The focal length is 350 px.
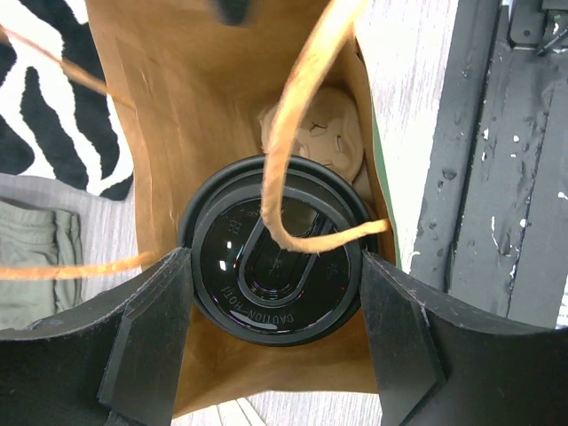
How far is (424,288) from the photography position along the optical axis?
0.099 meters

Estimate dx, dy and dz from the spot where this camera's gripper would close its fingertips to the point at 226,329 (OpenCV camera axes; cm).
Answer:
(-2.2, 3.1, 0.0)

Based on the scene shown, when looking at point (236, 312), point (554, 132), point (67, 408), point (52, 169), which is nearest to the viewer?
point (67, 408)

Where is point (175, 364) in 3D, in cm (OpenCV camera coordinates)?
(-3.7, 5.1, 11.8)

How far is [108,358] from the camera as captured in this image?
0.073 meters

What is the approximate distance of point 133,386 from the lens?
0.085 m

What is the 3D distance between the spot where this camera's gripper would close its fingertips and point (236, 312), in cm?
2.9

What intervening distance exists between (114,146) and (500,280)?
1.572 ft

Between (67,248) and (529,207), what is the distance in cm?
56.1

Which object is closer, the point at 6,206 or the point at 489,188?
the point at 489,188

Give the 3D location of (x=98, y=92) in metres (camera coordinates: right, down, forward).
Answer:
(-0.226, -0.149, 0.420)

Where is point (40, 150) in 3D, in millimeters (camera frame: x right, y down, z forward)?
(-290, -76, 409)

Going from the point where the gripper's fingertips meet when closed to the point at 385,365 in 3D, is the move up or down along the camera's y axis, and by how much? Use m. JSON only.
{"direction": "down", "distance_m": 0.030}

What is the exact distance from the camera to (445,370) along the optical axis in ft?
0.235

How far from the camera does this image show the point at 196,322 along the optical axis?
0.540 feet

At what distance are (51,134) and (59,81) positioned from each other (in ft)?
0.201

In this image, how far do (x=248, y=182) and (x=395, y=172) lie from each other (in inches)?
11.20

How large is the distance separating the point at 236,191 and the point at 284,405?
36.8 centimetres

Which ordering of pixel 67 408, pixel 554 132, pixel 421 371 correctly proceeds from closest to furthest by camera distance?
pixel 67 408, pixel 421 371, pixel 554 132

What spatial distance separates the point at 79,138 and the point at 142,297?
1.340 ft

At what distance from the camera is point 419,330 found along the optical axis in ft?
0.275

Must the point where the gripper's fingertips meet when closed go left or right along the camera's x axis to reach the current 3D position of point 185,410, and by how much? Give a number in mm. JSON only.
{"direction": "left", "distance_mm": 40}

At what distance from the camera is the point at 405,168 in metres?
0.383

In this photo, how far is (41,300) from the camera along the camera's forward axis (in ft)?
1.551

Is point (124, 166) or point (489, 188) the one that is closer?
point (489, 188)

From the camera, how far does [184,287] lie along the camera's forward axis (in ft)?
0.420
